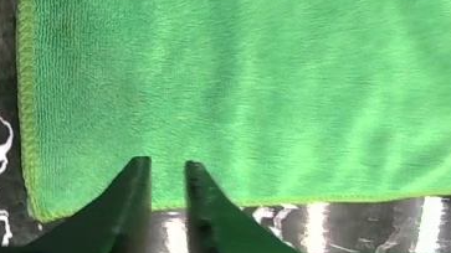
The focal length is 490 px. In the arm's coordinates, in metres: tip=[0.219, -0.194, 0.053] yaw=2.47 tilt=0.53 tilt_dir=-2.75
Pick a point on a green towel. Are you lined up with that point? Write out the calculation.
Green towel: at (311, 3)
Going straight down, the gripper lands at: (137, 116)
Error right in the picture: about 0.069 m
Error up in the picture: about 0.042 m
Picture right, in the arm's axes = (cos(yaw), sin(yaw)) = (cos(2.47), sin(2.47)) = (-0.783, 0.622)
Picture up, in the arm's axes = (-sin(yaw), cos(yaw)) = (-0.622, -0.783)
Move = error right * picture right + error up * picture up = 0.069 * (-0.783, 0.622) + 0.042 * (-0.622, -0.783) = (-0.080, 0.010) m
Goal = tip + move = (0.219, -0.194) + (-0.080, 0.010) = (0.139, -0.184) m
Length of the move = sqrt((-0.080)^2 + 0.010^2) = 0.081 m
Lined up (within 0.02 m)? 0.081 >= 0.02, so no
